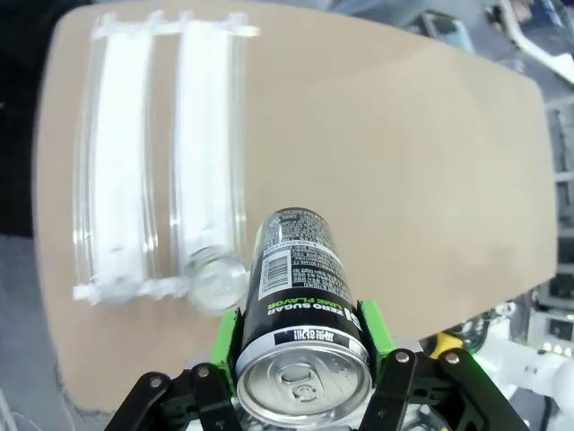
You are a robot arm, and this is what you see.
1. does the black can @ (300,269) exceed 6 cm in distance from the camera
Yes
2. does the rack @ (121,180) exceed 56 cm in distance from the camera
No
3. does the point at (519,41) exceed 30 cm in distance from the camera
Yes
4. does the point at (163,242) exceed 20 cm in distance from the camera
Yes
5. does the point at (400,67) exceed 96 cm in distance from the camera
No
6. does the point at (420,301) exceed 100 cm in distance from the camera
No
